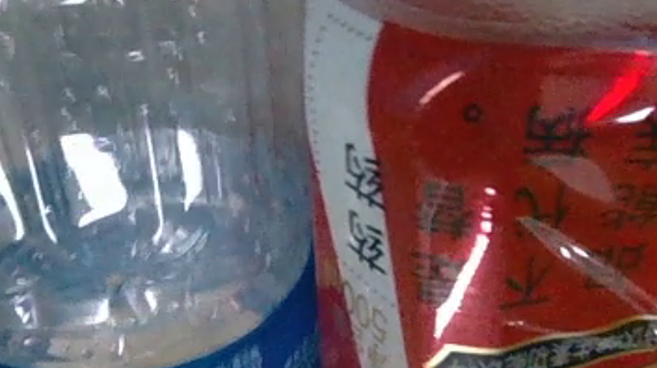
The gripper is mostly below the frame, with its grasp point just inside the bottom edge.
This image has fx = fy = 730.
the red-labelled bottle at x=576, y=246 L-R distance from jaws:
right by 1.0 in
